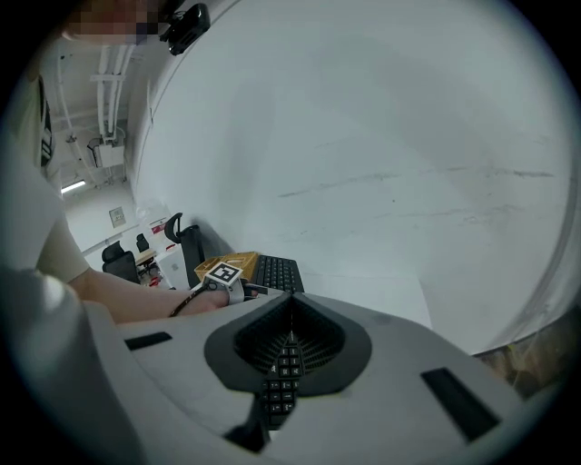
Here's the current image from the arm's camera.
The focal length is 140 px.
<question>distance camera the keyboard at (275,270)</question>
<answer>The range from the camera to the keyboard at (275,270) is 0.429 m.</answer>
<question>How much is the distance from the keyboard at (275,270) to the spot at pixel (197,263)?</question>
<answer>Going straight from the keyboard at (275,270) to the spot at pixel (197,263) covers 0.518 m.</answer>
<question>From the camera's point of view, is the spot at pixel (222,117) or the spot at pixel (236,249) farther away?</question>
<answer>Of the spot at pixel (236,249) and the spot at pixel (222,117), the one with the larger depth is the spot at pixel (236,249).</answer>
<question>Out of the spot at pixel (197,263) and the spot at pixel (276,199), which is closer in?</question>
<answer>The spot at pixel (197,263) and the spot at pixel (276,199) differ in depth, and the closer of them is the spot at pixel (276,199).</answer>
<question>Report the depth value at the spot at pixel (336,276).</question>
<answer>From where the picture was taken, the spot at pixel (336,276) is about 0.462 m away.</answer>
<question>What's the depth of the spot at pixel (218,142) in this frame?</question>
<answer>Measured from the camera, the spot at pixel (218,142) is 0.469 m away.</answer>
